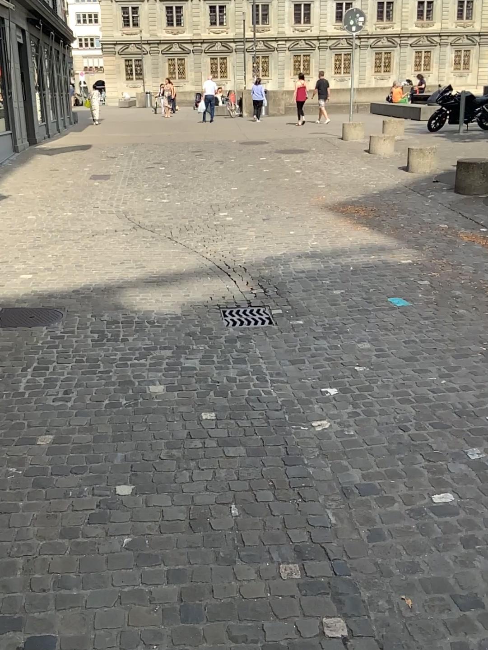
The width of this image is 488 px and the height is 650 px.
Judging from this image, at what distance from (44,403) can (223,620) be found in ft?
6.42

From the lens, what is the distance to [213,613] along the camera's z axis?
7.80 ft

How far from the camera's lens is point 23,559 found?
2.62 metres

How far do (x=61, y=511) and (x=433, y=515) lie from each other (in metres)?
1.49

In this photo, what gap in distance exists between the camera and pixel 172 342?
4.96m

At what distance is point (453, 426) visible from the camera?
3667mm

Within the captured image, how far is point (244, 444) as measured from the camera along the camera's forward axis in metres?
3.55

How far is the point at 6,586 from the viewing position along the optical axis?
2.47 metres

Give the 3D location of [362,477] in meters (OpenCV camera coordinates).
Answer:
(0.52, 0.67, 3.23)

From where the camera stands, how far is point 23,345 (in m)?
4.81

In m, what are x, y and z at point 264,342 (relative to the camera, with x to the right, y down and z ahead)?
(0.14, 0.12, 4.98)

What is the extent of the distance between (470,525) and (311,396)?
1.39 meters

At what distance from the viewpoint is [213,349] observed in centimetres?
485

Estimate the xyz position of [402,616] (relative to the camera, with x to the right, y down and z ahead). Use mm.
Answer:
(510, 938, 2379)

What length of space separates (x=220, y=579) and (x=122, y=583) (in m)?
0.34

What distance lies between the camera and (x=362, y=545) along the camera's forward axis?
2752 millimetres

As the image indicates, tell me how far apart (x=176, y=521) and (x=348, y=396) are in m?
1.53
